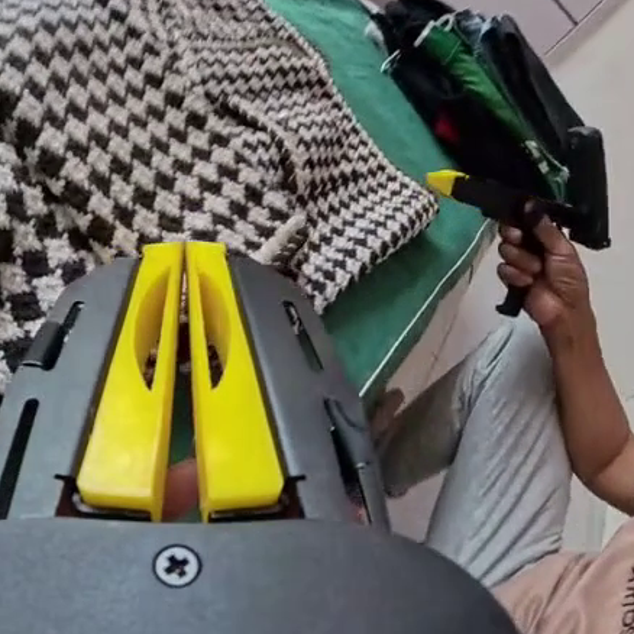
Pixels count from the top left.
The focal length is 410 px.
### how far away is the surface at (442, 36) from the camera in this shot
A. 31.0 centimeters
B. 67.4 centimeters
B.

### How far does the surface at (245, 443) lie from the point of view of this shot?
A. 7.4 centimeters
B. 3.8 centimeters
A.

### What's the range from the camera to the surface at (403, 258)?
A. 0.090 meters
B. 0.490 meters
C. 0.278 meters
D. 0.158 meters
B.

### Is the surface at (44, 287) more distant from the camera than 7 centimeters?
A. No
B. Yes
B.

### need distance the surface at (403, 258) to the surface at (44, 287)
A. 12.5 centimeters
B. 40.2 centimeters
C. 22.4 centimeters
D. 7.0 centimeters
B.

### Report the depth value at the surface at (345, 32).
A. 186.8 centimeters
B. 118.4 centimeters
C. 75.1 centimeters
C.

